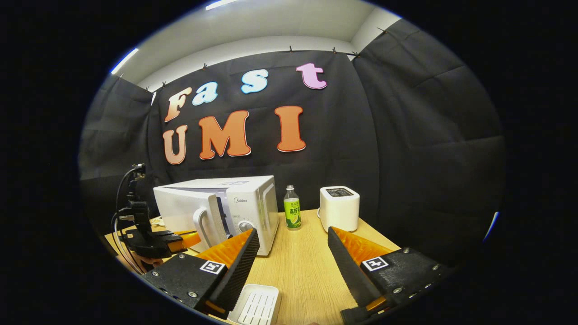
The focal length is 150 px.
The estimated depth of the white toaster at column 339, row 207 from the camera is 16.4 inches.
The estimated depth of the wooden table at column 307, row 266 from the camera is 11.3 inches.
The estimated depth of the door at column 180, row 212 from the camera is 10.0 inches.
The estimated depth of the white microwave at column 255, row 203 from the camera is 12.6 inches.
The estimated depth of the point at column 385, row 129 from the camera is 26.9 inches.
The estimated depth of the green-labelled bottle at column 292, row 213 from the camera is 20.4 inches.
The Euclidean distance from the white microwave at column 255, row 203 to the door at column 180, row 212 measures 7.7 inches.
